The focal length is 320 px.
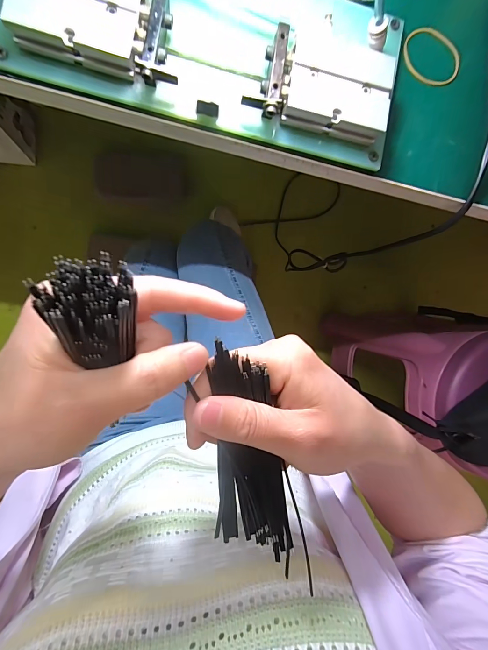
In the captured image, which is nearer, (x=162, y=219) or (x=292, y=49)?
(x=292, y=49)

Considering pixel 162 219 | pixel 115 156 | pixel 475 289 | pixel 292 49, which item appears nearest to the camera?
pixel 292 49

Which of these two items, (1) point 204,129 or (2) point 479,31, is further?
(2) point 479,31

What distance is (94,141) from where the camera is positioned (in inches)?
34.71

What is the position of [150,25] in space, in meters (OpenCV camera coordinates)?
(-0.059, -0.188, 0.202)

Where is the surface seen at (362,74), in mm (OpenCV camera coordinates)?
(84, -178, 228)

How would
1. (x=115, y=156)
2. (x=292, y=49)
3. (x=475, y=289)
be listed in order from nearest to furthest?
(x=292, y=49) → (x=115, y=156) → (x=475, y=289)

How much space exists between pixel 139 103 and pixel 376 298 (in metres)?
0.960

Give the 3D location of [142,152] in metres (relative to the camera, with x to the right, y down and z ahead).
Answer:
(-0.301, -0.511, 0.950)

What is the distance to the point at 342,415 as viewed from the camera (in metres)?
0.154

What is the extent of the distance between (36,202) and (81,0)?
84.8 centimetres

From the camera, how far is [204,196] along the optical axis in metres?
1.036

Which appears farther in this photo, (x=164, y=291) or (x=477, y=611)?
(x=477, y=611)

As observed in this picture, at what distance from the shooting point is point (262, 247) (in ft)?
3.326

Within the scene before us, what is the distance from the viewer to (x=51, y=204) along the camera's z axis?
0.897 metres

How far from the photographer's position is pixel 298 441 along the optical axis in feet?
0.465

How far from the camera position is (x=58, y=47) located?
0.201 meters

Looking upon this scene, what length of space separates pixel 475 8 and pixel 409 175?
0.157m

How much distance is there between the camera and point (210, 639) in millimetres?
153

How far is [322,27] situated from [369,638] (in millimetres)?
372

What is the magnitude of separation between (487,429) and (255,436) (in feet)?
1.769

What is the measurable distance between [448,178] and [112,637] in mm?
380

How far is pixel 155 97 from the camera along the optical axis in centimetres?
22.4
